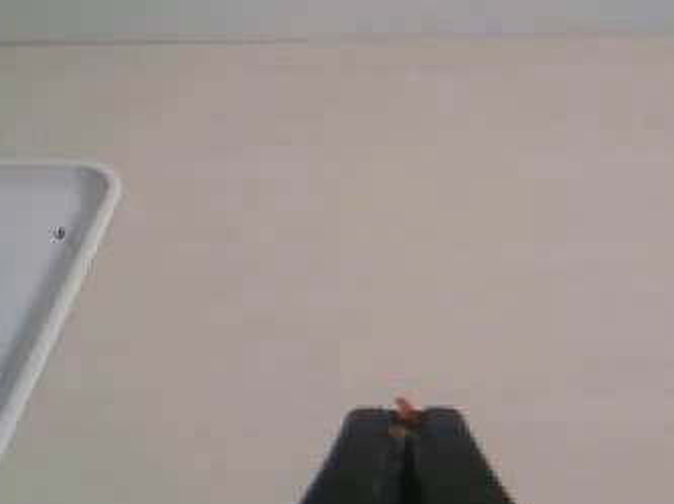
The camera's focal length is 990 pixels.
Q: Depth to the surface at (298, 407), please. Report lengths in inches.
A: 15.4 in.
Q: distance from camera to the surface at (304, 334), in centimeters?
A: 42.6 cm.
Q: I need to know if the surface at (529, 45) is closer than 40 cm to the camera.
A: No.
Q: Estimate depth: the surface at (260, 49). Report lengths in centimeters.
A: 66.6 cm.
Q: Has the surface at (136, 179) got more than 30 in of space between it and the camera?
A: No.
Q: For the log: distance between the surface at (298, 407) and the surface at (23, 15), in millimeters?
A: 392 mm.
